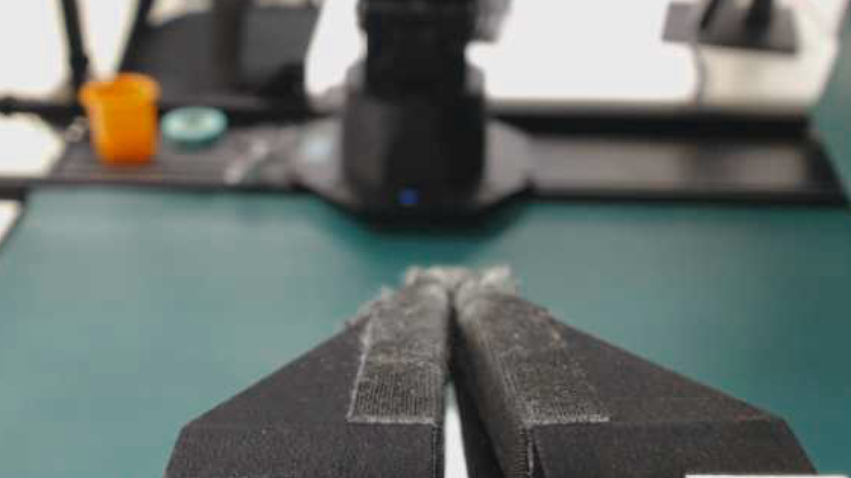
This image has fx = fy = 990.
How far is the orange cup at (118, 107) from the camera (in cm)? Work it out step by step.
Physical size ~ 7.5 cm
Edge pixels: (118, 76), (118, 164)
Size in the image = 164 - 76 = 88 px
Distance = focal length * physical size / size in the image = 990 * 7.5 / 88 = 84.4 cm
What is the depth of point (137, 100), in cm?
79.5
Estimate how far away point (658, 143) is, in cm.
89.2
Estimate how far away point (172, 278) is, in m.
0.699
